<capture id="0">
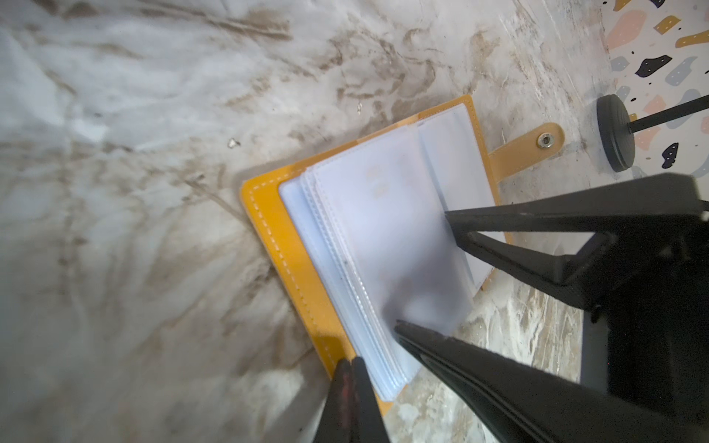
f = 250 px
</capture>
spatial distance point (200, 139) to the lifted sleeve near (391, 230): 7.7 cm.
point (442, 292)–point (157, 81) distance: 13.4 cm.
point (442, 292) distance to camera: 12.1 cm.
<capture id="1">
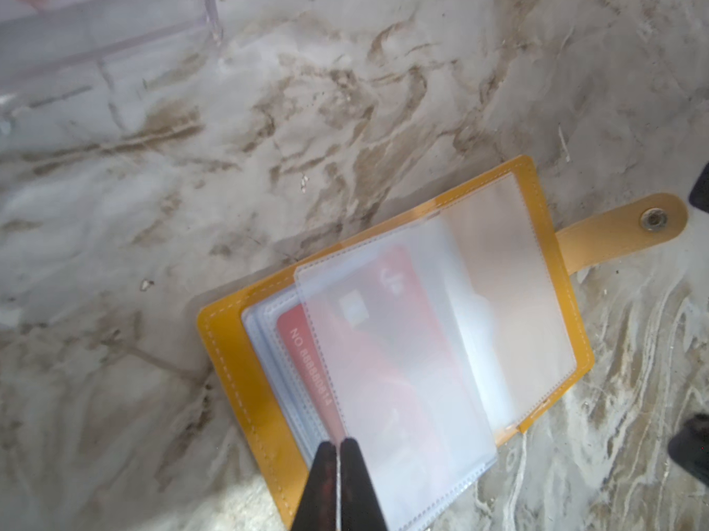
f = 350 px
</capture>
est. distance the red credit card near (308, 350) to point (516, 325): 9.6 cm.
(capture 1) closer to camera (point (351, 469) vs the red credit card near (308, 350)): Point (351, 469).
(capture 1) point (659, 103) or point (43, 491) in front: Point (43, 491).
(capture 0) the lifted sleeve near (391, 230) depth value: 10.7 cm.
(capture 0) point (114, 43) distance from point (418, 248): 12.4 cm.
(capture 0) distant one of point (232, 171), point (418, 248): Point (418, 248).
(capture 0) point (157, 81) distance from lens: 7.9 cm.
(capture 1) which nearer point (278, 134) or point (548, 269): Point (278, 134).
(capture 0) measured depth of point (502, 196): 18.9 cm.
